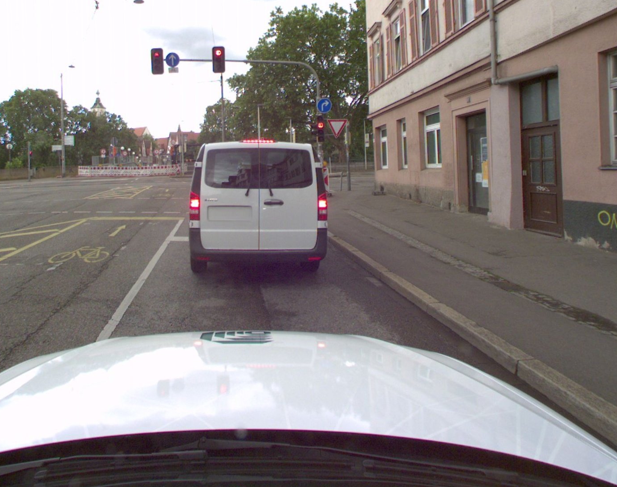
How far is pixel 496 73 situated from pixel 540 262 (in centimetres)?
461

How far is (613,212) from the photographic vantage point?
299 inches

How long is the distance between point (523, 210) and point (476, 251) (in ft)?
9.22

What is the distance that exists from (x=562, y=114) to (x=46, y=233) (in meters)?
10.5

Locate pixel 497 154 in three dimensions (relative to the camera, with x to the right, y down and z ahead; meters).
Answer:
(4.00, -1.98, 10.15)

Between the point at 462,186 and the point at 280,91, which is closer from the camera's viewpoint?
the point at 462,186

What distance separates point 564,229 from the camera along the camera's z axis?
8.73 meters

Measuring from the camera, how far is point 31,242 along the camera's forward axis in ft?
25.8

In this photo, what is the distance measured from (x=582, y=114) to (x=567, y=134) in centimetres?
48

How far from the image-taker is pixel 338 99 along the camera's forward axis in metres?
42.6

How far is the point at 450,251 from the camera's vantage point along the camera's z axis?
25.7 ft

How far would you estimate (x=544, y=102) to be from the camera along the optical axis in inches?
351

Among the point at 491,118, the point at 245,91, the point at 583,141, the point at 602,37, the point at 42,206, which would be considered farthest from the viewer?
the point at 245,91

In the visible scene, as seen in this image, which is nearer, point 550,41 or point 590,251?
point 590,251

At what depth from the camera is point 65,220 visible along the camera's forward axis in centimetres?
1069

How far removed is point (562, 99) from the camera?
820cm

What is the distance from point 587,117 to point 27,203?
17098 mm

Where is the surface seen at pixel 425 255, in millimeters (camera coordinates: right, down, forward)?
(1773, 132, 7476)

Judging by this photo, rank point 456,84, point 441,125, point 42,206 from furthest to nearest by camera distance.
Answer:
point 42,206
point 441,125
point 456,84

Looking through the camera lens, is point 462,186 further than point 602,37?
Yes

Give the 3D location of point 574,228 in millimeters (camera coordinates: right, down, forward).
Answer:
(4443, -354, 8458)

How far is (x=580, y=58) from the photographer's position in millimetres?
7710

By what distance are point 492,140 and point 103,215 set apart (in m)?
10.3
